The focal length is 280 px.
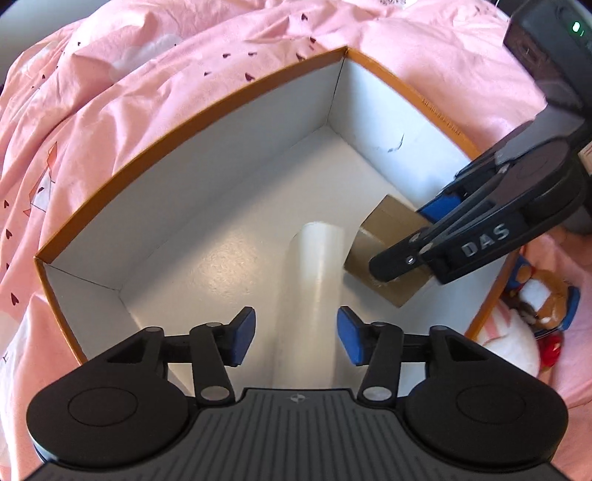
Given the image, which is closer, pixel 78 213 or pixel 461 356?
pixel 461 356

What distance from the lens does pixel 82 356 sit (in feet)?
0.378

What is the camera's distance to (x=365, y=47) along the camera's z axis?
0.954ft

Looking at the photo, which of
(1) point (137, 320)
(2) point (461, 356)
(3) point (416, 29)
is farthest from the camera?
(3) point (416, 29)

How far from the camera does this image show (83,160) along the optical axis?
23.6 cm

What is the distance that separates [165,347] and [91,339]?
0.356ft

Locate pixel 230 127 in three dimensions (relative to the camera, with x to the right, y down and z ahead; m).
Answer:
(-0.050, -0.090, 0.191)

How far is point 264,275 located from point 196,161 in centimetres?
11.4

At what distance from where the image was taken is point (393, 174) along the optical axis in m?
0.272

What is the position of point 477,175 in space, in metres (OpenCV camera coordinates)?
(0.121, -0.048, 0.152)

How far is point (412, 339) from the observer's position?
90 mm

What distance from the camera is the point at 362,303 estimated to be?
0.243 meters

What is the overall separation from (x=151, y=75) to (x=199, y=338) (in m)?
0.421

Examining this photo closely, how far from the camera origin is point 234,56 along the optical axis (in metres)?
0.280

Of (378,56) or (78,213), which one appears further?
(378,56)

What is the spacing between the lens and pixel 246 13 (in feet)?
1.064

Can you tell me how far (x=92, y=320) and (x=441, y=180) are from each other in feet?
1.019
